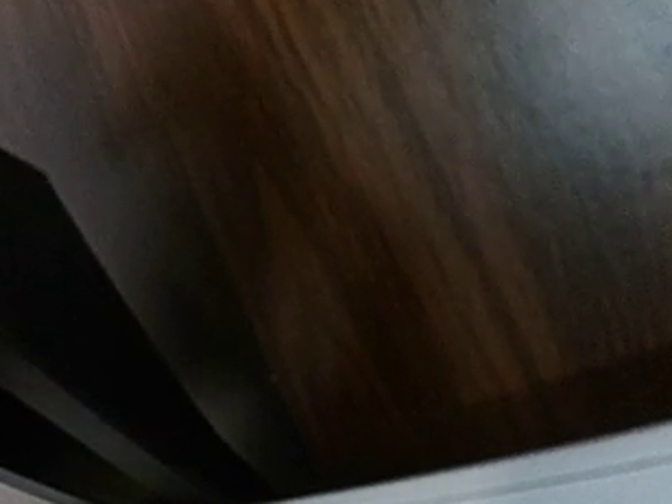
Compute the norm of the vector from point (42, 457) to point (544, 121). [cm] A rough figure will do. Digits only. 9
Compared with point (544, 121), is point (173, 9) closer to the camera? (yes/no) No.
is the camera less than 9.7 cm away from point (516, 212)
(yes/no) Yes.
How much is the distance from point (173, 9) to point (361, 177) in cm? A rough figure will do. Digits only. 4
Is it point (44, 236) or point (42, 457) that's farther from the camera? point (42, 457)
